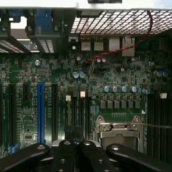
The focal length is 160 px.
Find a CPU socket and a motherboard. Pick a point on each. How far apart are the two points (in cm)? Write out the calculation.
CPU socket: at (120, 130), depth ≈ 23.5 cm
Motherboard: at (15, 79), depth ≈ 23.4 cm
Difference across the image ≈ 17.3 cm
Depth difference = 23.5 − 23.4 = 0.1 cm
Distance = √(difference across the image² + depth difference²) = √(17.3² + 0.1²) = 17.3 cm
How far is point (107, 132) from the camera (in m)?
0.23
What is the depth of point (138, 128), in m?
0.24
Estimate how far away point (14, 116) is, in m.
0.23
